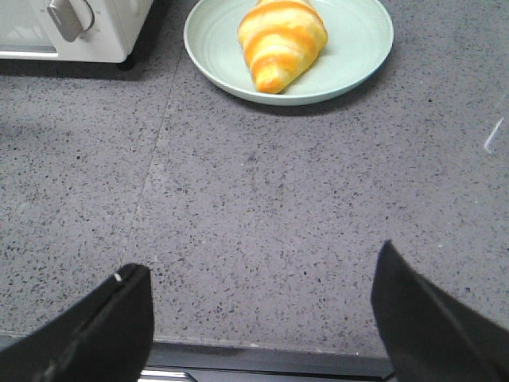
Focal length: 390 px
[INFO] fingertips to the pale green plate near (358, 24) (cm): 35.8
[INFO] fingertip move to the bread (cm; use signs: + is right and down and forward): (+2.1, -7.0, +26.7)
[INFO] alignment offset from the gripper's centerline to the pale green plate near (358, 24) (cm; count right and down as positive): (+10.2, -8.0)
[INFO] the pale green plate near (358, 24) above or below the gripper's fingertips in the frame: above
